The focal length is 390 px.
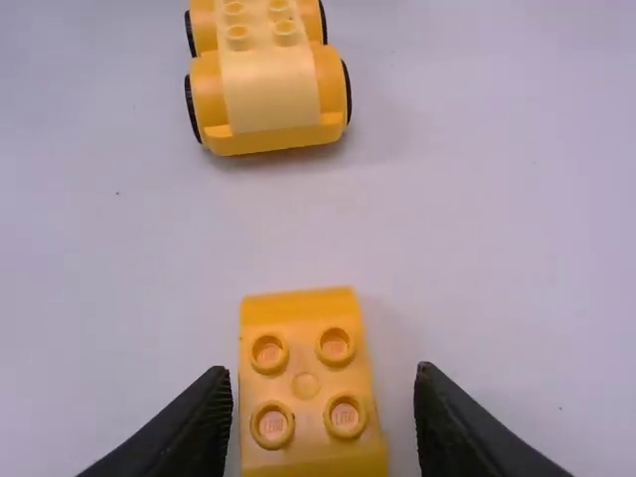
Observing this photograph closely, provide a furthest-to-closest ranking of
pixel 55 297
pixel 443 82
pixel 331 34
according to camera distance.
pixel 331 34, pixel 443 82, pixel 55 297

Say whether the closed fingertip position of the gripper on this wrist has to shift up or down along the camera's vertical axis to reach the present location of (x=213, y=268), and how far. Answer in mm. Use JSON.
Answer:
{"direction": "up", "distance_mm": 26}

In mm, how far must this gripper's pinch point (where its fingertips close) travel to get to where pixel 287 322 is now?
17

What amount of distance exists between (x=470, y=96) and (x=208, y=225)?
0.13 metres

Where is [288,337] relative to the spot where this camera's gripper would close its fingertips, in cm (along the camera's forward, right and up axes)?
(0.1, -0.8, 1.2)

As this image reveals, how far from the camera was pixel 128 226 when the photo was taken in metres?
0.14

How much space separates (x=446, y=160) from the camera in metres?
0.16

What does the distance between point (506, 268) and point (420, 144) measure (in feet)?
0.21

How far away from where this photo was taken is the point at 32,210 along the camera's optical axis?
145 millimetres

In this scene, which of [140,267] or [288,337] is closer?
[288,337]

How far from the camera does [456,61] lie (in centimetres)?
19.7

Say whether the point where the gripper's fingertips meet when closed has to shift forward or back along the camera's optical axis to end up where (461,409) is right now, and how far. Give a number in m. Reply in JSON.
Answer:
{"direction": "back", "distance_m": 0.026}

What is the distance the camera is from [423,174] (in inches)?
6.12

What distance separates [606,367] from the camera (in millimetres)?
115

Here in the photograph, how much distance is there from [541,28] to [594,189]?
4.63 inches

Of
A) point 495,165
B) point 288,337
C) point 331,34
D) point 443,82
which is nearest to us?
point 288,337

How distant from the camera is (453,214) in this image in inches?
5.71

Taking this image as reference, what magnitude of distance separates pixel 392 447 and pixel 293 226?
0.08 m

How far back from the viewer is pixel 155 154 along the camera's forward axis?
0.16m

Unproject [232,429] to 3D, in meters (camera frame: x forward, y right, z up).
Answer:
(0.105, -0.024, -0.050)

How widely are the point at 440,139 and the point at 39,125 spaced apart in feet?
0.58

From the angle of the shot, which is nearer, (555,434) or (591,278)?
(555,434)

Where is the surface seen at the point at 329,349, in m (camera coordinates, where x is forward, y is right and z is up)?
(0.096, 0.002, -0.026)

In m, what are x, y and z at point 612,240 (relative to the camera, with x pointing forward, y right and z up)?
(0.139, 0.105, 0.001)

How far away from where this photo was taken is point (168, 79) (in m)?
0.19

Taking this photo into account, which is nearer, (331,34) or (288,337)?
(288,337)

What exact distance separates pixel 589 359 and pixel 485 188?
2.71 inches
